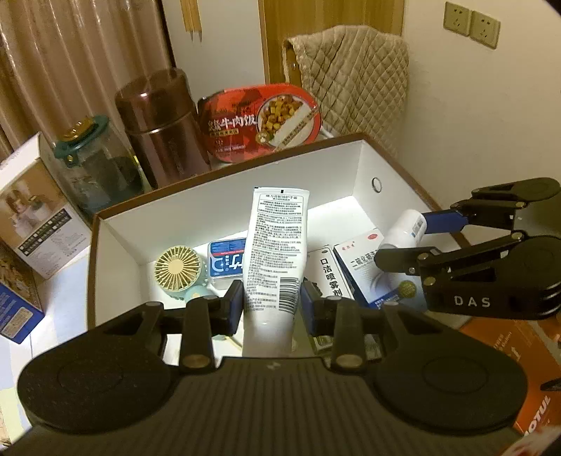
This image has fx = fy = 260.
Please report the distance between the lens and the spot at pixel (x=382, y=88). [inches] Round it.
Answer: 23 in
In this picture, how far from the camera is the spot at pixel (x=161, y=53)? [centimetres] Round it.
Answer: 93 cm
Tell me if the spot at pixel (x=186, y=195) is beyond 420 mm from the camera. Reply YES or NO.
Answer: NO
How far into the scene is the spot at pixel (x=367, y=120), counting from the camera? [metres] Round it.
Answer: 0.63 m
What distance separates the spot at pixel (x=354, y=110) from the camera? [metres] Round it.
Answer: 0.58 m
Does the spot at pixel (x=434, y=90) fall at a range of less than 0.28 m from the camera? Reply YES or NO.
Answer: NO
